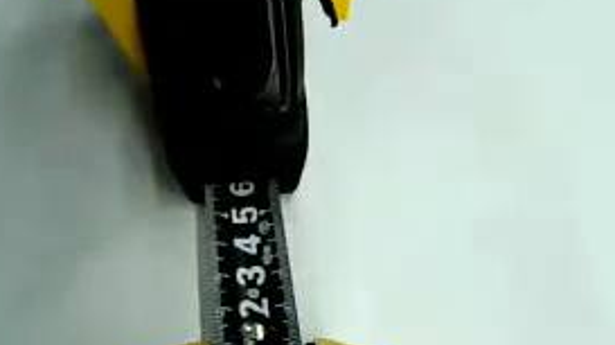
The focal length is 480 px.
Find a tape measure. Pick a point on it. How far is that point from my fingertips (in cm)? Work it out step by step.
Where the fingertips would meet: pixel (275, 327), depth ≈ 12.5 cm
Tape measure: pixel (244, 271), depth ≈ 13.0 cm
Ahead = object depth - fingertip depth = 13.0 - 12.5 = 0.5 cm
Right of the fingertips ≈ -0.9 cm
Down from the fingertips ≈ -1.6 cm
Total distance = √(ahead² + right² + down²) = √(0.5² + (-0.9)² + (-1.6)²) = 1.9 cm
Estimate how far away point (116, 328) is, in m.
0.13
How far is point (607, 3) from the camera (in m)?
0.21
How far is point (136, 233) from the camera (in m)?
0.15
